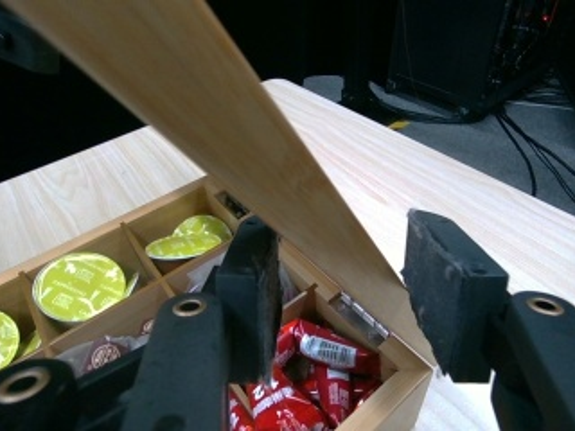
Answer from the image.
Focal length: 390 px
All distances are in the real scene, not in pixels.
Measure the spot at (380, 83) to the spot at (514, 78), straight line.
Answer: 0.61 m
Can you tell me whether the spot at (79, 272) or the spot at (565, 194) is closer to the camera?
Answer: The spot at (79, 272)
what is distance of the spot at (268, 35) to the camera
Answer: 1.43 m
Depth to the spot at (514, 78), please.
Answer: 1.68 m
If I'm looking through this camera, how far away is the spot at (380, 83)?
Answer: 1.71 m
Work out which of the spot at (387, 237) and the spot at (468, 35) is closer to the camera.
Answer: The spot at (387, 237)
